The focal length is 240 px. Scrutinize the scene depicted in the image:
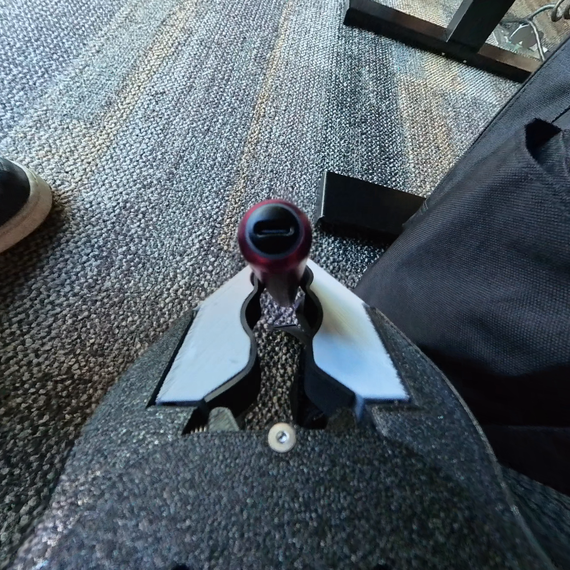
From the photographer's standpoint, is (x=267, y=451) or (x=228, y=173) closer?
(x=267, y=451)

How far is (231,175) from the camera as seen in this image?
1.019ft

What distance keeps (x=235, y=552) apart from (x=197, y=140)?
0.384 meters

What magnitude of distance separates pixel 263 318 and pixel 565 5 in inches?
40.17

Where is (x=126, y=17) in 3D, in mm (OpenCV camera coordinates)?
(-258, -437, 390)

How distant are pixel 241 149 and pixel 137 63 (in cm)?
21.4

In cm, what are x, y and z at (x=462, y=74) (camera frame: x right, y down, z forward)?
(40.8, -48.3, 54.8)

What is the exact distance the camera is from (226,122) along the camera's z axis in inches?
13.55

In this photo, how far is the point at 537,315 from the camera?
0.087 m

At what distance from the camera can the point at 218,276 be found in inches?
10.07

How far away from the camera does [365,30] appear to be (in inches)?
21.13

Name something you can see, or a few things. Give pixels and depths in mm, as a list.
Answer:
- pale sole (40, 204): 228 mm
- bag (478, 277): 108 mm

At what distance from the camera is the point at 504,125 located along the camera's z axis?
6.20 inches

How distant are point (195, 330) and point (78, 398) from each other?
0.191 metres

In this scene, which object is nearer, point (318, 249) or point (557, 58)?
point (557, 58)

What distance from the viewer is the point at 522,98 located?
151 millimetres

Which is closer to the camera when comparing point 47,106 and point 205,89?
point 47,106

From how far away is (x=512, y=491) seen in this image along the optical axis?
87 mm
